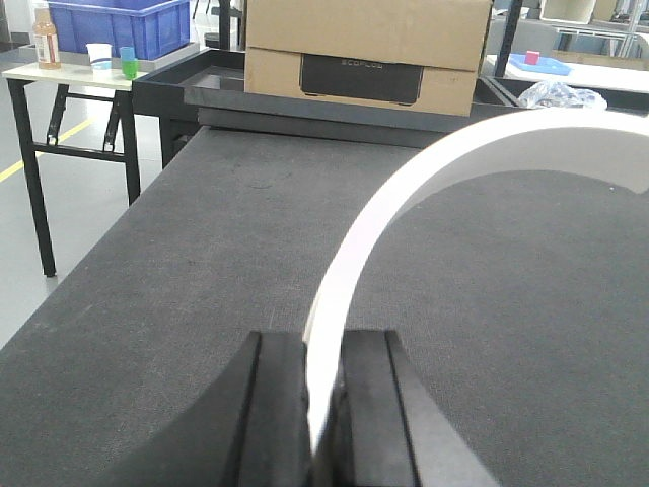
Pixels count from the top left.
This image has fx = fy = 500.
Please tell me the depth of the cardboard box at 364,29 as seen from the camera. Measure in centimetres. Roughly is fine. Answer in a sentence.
From the viewpoint of this photo, the cardboard box at 364,29 is 97 cm away.
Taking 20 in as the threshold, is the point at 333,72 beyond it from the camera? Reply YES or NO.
YES.
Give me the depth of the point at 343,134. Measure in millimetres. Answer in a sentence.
The range from the camera to the point at 343,134 is 1043 mm.
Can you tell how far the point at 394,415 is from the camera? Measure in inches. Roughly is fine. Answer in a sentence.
From where the picture was taken, the point at 394,415 is about 3 in away.
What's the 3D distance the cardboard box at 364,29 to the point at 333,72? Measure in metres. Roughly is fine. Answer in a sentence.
The real-world distance between the cardboard box at 364,29 and the point at 333,72 is approximately 0.10 m.
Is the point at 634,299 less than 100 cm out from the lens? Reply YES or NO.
YES.
